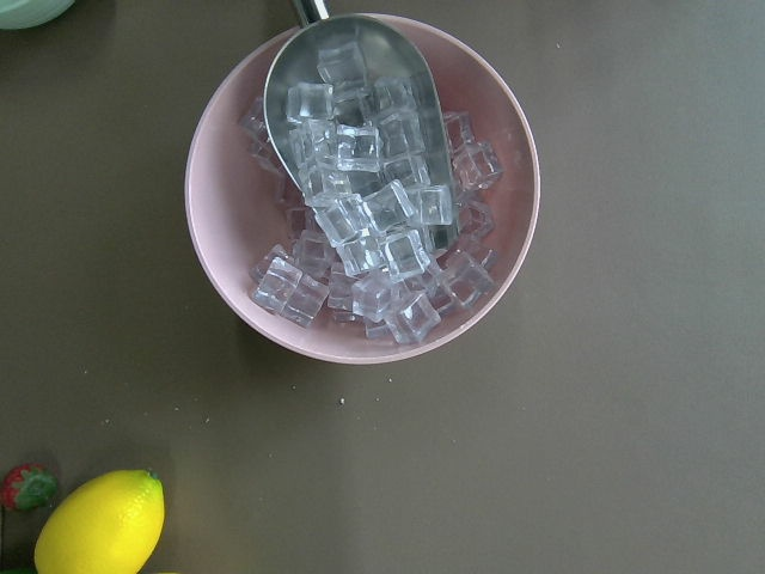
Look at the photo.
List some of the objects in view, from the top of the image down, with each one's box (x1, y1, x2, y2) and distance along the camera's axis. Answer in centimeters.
1. metal ice scoop: [264, 0, 453, 189]; 30.9 cm
2. pink bowl: [185, 14, 540, 364]; 35.1 cm
3. clear ice cube: [317, 39, 367, 86]; 32.0 cm
4. clear ice cube: [286, 83, 333, 123]; 31.9 cm
5. clear ice cube: [378, 111, 426, 158]; 31.7 cm
6. clear ice cube: [337, 124, 380, 172]; 31.7 cm
7. clear ice cube: [453, 142, 503, 191]; 35.1 cm
8. clear ice cube: [362, 179, 415, 234]; 31.6 cm
9. clear ice cube: [408, 184, 454, 225]; 31.4 cm
10. clear ice cube: [316, 194, 369, 246]; 31.8 cm
11. clear ice cube: [382, 230, 432, 282]; 31.5 cm
12. clear ice cube: [336, 236, 385, 276]; 31.7 cm
13. clear ice cube: [442, 251, 495, 309]; 32.4 cm
14. clear ice cube: [251, 256, 304, 313]; 33.3 cm
15. clear ice cube: [351, 270, 398, 323]; 32.1 cm
16. clear ice cube: [280, 274, 329, 328]; 34.0 cm
17. clear ice cube: [385, 292, 441, 344]; 31.8 cm
18. red strawberry: [0, 463, 57, 511]; 37.4 cm
19. yellow lemon: [35, 470, 164, 574]; 34.1 cm

